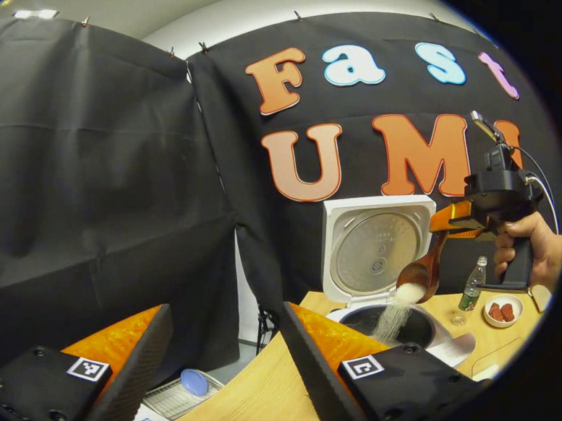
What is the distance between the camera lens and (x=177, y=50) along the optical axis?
3.273 ft

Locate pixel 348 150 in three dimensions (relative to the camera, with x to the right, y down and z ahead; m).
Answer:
(0.254, -0.243, 0.798)

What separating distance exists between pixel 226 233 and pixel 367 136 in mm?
792

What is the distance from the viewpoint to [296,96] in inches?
33.32

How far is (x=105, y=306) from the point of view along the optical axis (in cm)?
43.4

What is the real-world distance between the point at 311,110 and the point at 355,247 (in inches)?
25.79

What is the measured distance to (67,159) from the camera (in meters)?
0.383

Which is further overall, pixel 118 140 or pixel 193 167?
pixel 193 167

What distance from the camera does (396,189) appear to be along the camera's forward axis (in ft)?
2.385

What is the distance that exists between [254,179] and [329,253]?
2.400 feet

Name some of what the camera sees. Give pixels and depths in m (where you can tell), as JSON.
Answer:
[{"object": "small plate", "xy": [503, 310]}, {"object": "wooden spoon", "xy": [422, 273]}, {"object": "counter", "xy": [257, 414]}, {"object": "rice cooker", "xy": [385, 269], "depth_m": 0.459}, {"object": "clear bottle", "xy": [472, 285]}]

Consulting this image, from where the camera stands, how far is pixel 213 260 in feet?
3.157

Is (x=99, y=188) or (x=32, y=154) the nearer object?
(x=32, y=154)

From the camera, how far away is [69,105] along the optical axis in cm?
37.1

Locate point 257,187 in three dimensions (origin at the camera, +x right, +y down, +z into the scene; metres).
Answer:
(-0.107, -0.125, 1.088)

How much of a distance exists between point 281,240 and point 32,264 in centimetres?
99.4

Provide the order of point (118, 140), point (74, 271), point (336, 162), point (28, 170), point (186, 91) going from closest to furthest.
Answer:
point (28, 170)
point (74, 271)
point (118, 140)
point (336, 162)
point (186, 91)

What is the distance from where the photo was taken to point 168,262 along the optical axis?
2.265 feet
